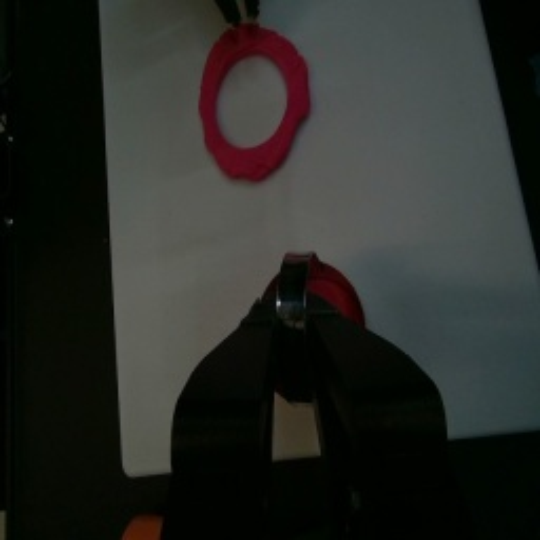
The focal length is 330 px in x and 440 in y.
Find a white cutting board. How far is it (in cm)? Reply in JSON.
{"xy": [399, 176], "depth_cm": 18.7}
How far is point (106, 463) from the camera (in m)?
0.219
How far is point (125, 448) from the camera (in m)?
0.216
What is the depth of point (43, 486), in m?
0.230
